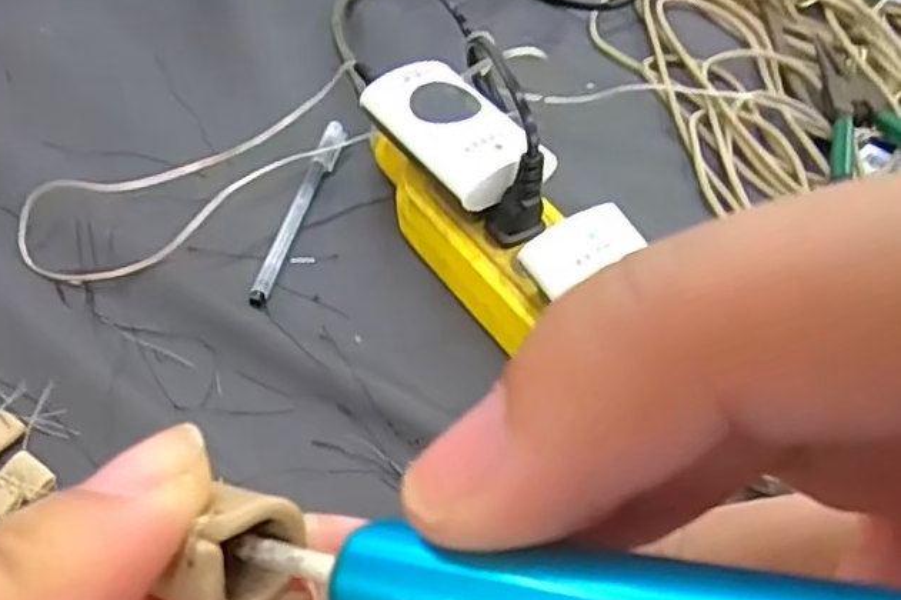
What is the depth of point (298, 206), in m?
0.435
